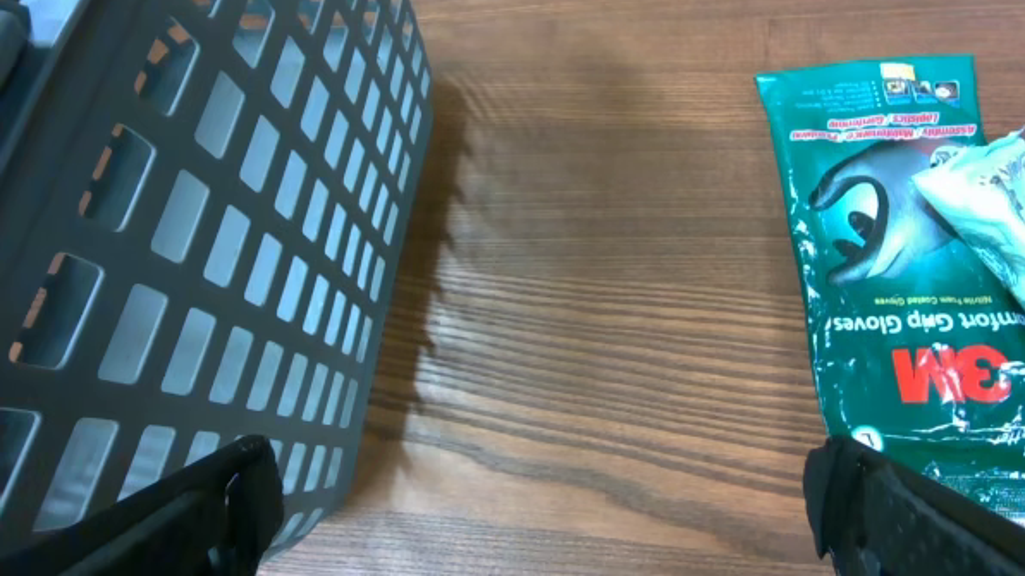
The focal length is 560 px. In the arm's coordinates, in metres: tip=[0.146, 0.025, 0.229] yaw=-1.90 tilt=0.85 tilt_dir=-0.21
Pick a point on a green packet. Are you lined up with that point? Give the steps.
Green packet: pixel (950, 387)
Spot straight below the gripper: (607, 485)
Offset right in the picture ≈ 0.189 m
Offset up in the picture ≈ 0.050 m
Picture right, in the arm's axes = (cos(yaw), sin(yaw)) = (cos(-1.90), sin(-1.90)) = (-0.323, -0.946)
Picture up, in the arm's axes = (-sin(yaw), cos(yaw)) = (0.946, -0.323)
Move = offset right * picture right + offset up * picture up = 0.189 * (-0.323, -0.946) + 0.050 * (0.946, -0.323) = (-0.014, -0.195) m
New position = tip + move = (0.146, 0.025) + (-0.014, -0.195) = (0.132, -0.170) m
Distance to move = sqrt((-0.014)^2 + (-0.195)^2) = 0.196 m
Lined up (within 0.02 m)? 0.196 >= 0.02, so no
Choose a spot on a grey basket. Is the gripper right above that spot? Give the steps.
Grey basket: pixel (215, 109)
Spot straight below the gripper: (607, 485)
Offset right in the picture ≈ -0.112 m
Offset up in the picture ≈ 0.109 m
Picture right, in the arm's axes = (cos(yaw), sin(yaw)) = (cos(-1.90), sin(-1.90)) = (-0.323, -0.946)
Picture up, in the arm's axes = (-sin(yaw), cos(yaw)) = (0.946, -0.323)
Move = offset right * picture right + offset up * picture up = -0.112 * (-0.323, -0.946) + 0.109 * (0.946, -0.323) = (0.139, 0.071) m
New position = tip + move = (0.146, 0.025) + (0.139, 0.071) = (0.285, 0.096) m
Distance to move = sqrt(0.139^2 + 0.071^2) = 0.156 m
Lined up (within 0.02 m)? 0.156 >= 0.02, so no
